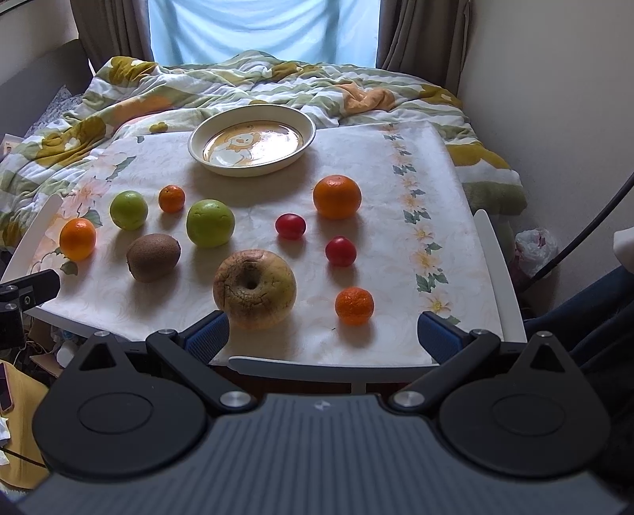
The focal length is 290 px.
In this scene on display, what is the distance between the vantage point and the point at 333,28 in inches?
50.19

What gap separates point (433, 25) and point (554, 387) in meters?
1.592

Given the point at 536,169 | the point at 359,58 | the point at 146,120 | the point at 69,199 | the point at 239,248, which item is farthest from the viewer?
the point at 359,58

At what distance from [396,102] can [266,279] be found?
0.958 meters

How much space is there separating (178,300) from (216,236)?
0.079 metres

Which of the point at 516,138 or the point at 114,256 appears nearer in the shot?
the point at 114,256

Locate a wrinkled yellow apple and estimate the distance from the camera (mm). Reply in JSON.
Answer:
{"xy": [254, 289], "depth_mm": 232}

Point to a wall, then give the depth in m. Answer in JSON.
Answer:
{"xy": [555, 99], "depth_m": 0.581}

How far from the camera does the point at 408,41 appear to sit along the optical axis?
116.3 centimetres

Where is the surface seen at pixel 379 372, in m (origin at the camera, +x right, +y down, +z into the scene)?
(0.047, 0.104, 0.218)

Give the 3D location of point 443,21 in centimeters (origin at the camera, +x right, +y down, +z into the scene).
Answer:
(59.9, -108.7, 104.3)

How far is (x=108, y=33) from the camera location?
956mm

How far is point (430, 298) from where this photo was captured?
287 millimetres

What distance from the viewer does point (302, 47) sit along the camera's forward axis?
53.42 inches

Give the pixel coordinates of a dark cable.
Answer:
(587, 234)

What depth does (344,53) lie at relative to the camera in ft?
4.562

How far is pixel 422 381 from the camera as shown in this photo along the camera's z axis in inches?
2.49

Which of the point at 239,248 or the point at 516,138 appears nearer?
the point at 239,248

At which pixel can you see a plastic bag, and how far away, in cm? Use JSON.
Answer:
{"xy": [535, 246], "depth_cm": 68.0}

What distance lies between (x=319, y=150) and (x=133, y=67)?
1.065m

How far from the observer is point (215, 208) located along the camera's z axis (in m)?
0.298
